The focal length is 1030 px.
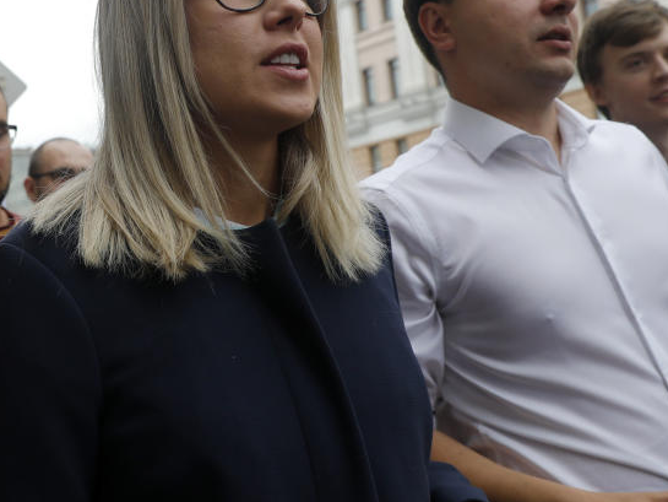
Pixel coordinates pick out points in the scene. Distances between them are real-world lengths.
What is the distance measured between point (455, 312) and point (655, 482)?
54 centimetres

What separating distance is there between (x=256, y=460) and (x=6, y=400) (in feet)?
1.17

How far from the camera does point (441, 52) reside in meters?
2.72

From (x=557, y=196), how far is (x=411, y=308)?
460 mm

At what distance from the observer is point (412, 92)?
3879 cm

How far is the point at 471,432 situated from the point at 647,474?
0.38 m

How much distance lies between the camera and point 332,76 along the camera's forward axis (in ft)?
6.47

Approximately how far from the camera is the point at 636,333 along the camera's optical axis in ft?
7.33

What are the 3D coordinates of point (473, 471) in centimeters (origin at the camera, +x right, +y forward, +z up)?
(29, 214, -46)

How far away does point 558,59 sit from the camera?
2489 mm

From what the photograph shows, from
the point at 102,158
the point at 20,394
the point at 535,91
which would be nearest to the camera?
the point at 20,394

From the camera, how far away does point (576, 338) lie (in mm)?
2182

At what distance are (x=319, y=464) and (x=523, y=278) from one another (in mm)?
845

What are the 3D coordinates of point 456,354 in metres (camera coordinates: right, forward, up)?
(0.27, 2.26, -0.23)

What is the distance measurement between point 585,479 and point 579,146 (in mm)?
820

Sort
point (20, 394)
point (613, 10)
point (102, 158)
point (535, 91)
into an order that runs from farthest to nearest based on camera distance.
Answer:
point (613, 10) > point (535, 91) > point (102, 158) > point (20, 394)

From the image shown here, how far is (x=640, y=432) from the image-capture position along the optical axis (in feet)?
7.15

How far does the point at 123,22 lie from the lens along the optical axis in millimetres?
1703

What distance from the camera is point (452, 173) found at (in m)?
2.38

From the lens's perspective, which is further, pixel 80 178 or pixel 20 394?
pixel 80 178

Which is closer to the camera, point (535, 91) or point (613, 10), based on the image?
point (535, 91)

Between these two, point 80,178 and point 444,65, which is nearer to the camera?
point 80,178

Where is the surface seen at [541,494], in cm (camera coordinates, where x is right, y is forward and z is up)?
(41, 204, -48)
